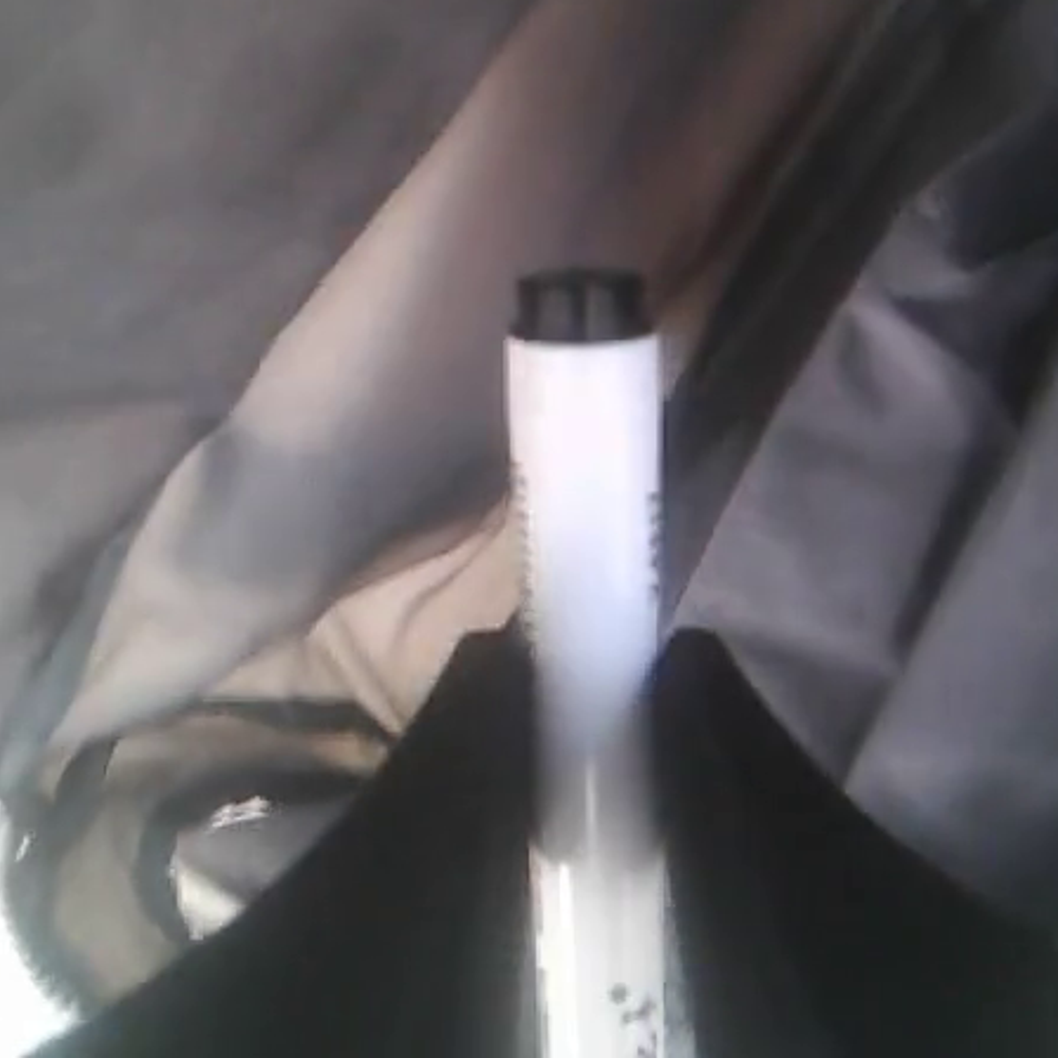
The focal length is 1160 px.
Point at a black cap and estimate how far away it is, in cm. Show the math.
Location: (577, 305)
Edges: (516, 307), (645, 307)
Apparent span = 645 - 516 = 129 px
Actual span ~ 1.2 cm
Depth = focal length * actual span / apparent span = 1160 * 1.2 / 129 = 10.8 cm
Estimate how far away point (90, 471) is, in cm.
19.7
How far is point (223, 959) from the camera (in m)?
0.067
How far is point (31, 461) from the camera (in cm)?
18.8
